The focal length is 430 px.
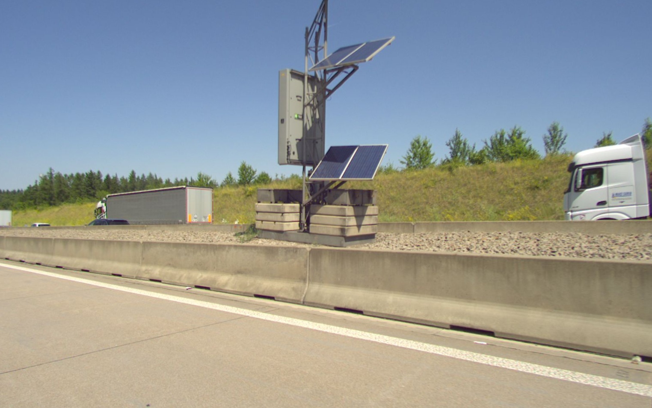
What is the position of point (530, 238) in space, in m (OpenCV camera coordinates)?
(3.57, 0.60, 7.75)

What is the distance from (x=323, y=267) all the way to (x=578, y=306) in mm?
3790

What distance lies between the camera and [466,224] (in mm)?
9457

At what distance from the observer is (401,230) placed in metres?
10.3

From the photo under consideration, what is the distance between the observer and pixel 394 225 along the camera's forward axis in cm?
1041

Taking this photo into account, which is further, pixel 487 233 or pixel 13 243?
pixel 13 243

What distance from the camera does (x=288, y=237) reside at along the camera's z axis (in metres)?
9.60

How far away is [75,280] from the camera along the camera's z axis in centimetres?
1087

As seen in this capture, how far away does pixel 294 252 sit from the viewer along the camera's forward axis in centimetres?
797

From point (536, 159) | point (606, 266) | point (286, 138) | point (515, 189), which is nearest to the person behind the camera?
point (606, 266)

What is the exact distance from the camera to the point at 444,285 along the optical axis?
6.15 metres

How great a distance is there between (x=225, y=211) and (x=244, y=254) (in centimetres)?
2424

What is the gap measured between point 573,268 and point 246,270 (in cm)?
580

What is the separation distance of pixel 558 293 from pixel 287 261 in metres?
4.47

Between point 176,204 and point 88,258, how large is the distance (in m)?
20.3

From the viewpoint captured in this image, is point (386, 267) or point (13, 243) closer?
point (386, 267)

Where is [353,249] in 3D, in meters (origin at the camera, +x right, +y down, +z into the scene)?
(0.44, 0.74, 7.12)

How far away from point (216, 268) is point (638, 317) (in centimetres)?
735

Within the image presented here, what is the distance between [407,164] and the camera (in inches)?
1622

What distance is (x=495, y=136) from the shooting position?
39.0 metres

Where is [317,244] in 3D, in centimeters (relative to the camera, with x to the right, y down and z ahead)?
(-19, 82, 883)

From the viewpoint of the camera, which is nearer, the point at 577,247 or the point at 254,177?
the point at 577,247

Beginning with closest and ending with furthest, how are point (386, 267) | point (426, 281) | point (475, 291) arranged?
point (475, 291) → point (426, 281) → point (386, 267)
